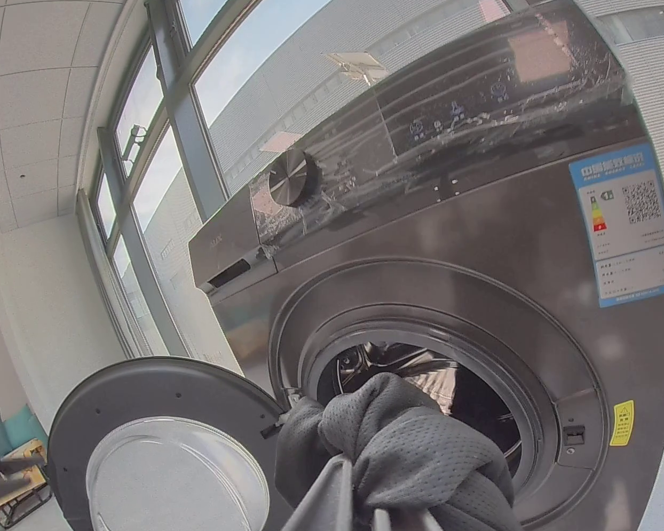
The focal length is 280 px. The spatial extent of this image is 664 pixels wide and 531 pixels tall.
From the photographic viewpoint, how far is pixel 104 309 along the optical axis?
2863mm

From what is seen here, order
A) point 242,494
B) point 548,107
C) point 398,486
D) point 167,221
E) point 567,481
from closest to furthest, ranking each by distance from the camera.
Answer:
point 398,486
point 548,107
point 567,481
point 242,494
point 167,221

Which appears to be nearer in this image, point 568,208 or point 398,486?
point 398,486

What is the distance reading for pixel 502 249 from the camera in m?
0.190

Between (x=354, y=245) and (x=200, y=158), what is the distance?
1446 millimetres

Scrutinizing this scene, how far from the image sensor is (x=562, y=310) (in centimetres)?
16.9

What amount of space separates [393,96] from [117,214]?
304.1 centimetres

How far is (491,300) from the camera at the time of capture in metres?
0.207

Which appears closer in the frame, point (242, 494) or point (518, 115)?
point (518, 115)

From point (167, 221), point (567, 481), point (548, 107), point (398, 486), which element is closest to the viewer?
point (398, 486)

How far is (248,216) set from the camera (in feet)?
1.130

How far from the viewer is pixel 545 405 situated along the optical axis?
0.632 ft

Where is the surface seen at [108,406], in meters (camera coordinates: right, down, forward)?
(-0.325, 0.185, 0.301)

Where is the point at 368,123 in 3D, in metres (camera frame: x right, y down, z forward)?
(0.030, -0.125, 0.231)

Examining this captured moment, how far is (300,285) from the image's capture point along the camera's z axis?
1.064 ft

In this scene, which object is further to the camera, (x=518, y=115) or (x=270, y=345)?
(x=270, y=345)

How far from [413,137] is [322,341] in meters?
0.246

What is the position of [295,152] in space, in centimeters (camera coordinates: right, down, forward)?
(-3.7, -11.3, 27.1)

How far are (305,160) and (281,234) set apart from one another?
0.087 metres

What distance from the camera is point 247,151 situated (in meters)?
1.324

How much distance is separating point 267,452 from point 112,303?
3.557 m

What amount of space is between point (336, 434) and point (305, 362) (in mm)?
293

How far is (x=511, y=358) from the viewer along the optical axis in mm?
208
